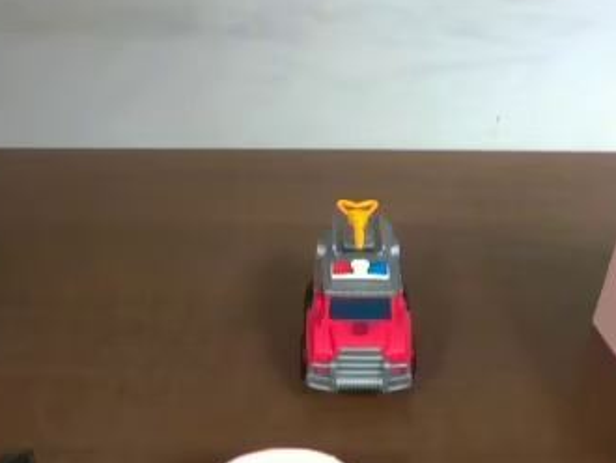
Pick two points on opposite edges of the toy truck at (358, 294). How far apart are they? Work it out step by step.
Physical size ≈ 10.8 cm
Opposite edges: (358, 202), (358, 391)
Size in pixels = 391 − 202 = 189 px
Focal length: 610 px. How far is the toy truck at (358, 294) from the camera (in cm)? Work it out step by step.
Depth = focal length × physical size ÷ size in pixels = 610 × 10.8 ÷ 189 = 34.9 cm
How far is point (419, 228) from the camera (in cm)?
49.5
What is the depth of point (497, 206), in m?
0.524
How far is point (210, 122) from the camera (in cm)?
62.0
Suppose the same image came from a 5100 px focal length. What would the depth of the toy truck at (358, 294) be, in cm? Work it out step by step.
Depth = focal length × physical size ÷ size in pixels = 5100 × 10.8 ÷ 189 = 291.4 cm
